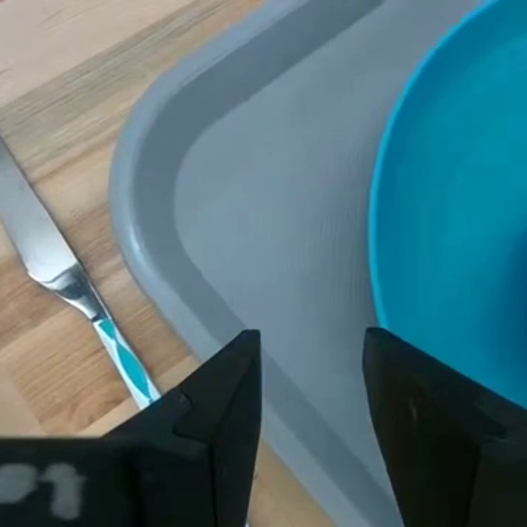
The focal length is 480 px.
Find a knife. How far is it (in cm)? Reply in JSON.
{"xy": [56, 270], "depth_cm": 19.1}
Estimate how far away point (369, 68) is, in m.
0.218
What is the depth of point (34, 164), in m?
0.200
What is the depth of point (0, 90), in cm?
20.3
